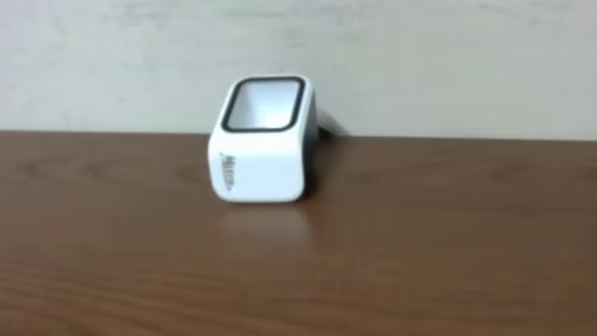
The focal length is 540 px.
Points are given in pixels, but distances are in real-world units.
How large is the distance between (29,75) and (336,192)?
0.446 metres

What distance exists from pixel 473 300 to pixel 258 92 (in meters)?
0.296

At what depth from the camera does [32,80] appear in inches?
28.96

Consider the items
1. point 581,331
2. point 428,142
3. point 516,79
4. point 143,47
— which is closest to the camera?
point 581,331

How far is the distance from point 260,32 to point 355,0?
111 mm

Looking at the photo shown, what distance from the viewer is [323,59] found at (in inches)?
23.52

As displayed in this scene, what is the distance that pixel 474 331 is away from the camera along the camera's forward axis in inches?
12.64

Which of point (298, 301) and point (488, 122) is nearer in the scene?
point (298, 301)

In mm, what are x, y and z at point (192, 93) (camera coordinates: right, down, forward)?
(-121, -85, 670)

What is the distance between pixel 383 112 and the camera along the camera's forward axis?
60.1 centimetres

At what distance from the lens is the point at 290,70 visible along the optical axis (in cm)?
61.6

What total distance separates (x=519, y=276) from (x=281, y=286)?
0.172 m

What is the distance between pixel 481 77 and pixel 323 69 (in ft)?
0.558

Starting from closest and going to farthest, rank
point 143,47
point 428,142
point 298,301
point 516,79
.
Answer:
point 298,301 < point 516,79 < point 428,142 < point 143,47

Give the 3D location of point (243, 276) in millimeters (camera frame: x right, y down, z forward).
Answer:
(-40, 83, 412)

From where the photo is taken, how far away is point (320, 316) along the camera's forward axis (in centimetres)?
35.7

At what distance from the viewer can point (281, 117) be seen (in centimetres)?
51.3

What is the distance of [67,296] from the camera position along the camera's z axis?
0.420 metres

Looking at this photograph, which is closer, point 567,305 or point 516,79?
point 567,305

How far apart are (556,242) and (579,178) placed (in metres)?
0.114

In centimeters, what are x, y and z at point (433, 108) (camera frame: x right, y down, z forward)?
(14.7, -6.4, 58.0)

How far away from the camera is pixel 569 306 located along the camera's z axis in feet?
1.073

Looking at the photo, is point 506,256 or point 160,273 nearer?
point 506,256
